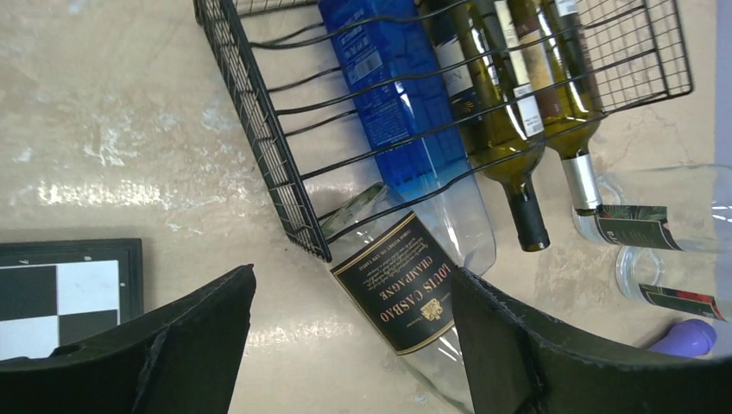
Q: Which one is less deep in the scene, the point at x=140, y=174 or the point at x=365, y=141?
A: the point at x=140, y=174
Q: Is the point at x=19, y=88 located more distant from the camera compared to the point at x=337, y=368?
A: nope
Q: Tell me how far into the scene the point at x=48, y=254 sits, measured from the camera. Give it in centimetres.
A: 25.5 centimetres
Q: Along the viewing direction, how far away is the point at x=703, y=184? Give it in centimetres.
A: 35.8 centimetres
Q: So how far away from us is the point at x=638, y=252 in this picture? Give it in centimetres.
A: 49.7 centimetres
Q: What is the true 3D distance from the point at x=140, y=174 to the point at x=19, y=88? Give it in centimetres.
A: 9.5 centimetres
